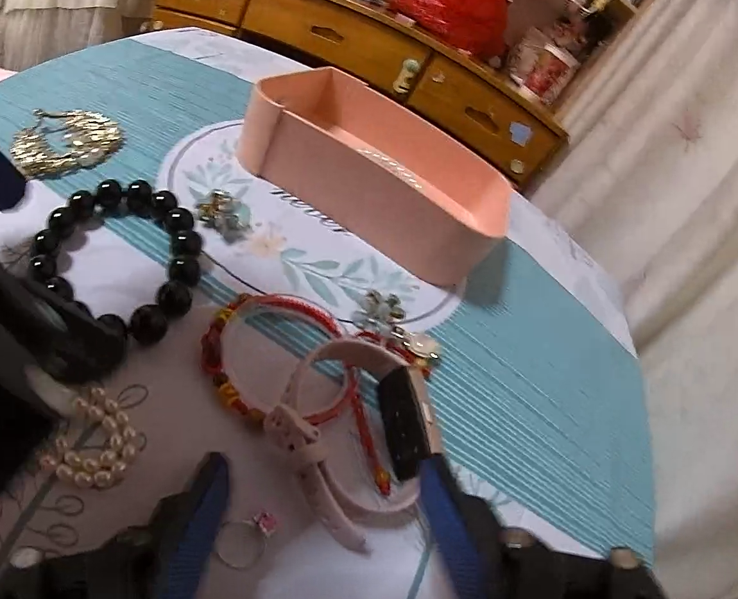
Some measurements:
In three-dimensional space, how far apart are point column 625, row 517 and point column 394, row 204? Use cm.
25.4 centimeters
For this image, is point column 575, row 547 less than 10 centimeters away from the camera? Yes or no?
no
Point column 362, row 543 is how far from the camera? Use cm.
12.0 centimeters
